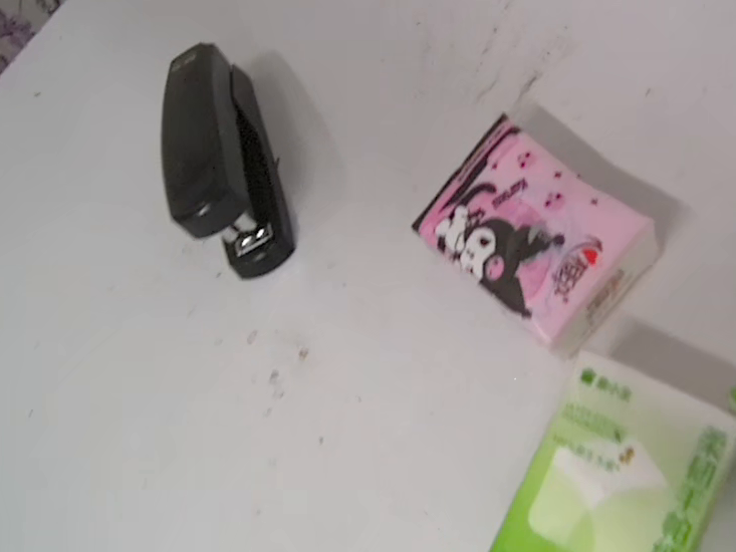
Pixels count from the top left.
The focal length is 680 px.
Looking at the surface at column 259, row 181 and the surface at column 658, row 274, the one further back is the surface at column 259, row 181.
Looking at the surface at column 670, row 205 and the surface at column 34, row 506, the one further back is the surface at column 34, row 506.
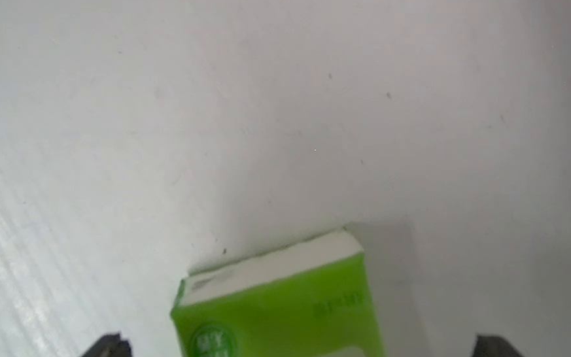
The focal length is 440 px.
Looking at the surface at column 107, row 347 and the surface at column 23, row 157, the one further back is the surface at column 23, row 157.
